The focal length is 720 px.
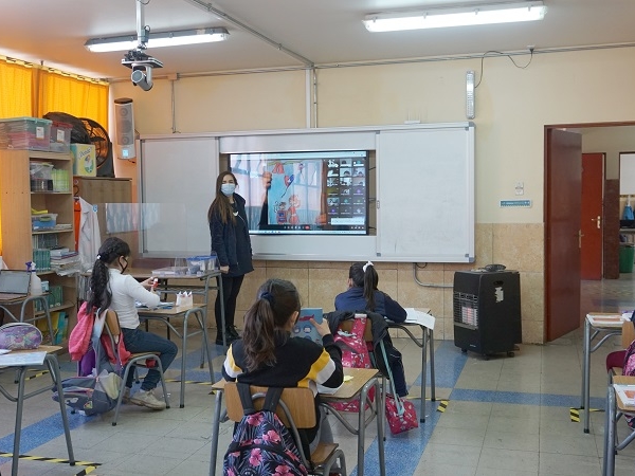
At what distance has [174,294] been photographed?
23.1 ft

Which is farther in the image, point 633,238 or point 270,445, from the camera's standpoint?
point 633,238

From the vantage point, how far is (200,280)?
7267 millimetres

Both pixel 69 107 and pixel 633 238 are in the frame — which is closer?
pixel 69 107

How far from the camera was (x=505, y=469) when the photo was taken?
12.5ft

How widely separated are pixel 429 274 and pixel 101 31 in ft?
12.1

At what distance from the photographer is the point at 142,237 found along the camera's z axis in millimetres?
7733

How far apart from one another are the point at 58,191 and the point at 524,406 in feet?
14.5

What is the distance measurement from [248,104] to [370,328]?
4094 mm

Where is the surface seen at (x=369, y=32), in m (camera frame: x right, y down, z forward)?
(0.44, -1.71, 6.00)

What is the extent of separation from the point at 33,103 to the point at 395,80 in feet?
11.5

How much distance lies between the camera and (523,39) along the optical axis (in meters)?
6.32

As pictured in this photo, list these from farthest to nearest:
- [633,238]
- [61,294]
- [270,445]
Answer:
1. [633,238]
2. [61,294]
3. [270,445]

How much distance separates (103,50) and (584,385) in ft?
15.4

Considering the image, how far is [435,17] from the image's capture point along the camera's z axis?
5405 mm

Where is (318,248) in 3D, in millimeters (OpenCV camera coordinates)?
(5, 102, 7336)

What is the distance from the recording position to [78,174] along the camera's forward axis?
22.5 feet

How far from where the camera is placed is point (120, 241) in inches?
187

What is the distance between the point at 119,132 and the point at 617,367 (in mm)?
5653

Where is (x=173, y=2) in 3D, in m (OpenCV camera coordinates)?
(-1.01, -1.64, 5.04)

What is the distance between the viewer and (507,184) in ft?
22.5

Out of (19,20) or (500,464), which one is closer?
(500,464)

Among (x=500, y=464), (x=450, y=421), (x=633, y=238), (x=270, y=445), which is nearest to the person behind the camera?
(x=270, y=445)
